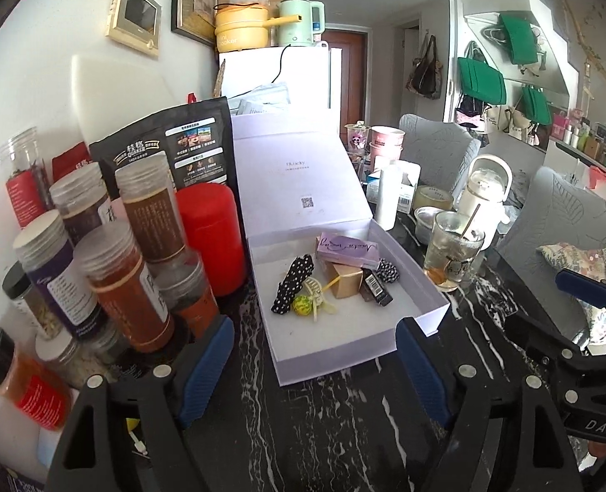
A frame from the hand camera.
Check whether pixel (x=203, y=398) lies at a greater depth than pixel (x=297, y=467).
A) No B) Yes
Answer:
A) No
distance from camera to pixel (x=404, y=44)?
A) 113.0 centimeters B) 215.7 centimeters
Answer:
B) 215.7 centimeters
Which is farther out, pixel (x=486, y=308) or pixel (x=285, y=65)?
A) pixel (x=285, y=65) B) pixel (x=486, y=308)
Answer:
A) pixel (x=285, y=65)
